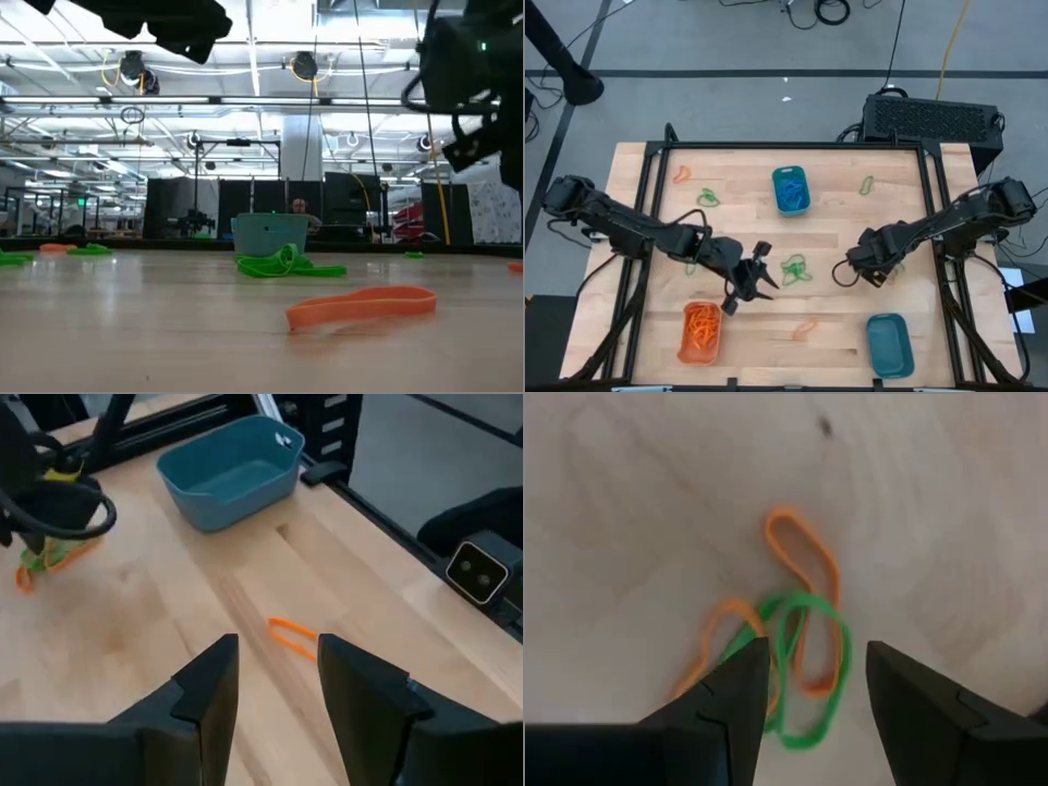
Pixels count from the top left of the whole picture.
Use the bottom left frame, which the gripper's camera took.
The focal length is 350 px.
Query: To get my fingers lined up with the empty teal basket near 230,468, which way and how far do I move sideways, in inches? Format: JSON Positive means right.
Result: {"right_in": -1.4}
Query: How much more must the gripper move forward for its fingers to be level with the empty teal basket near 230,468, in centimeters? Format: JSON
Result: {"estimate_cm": 38.2}
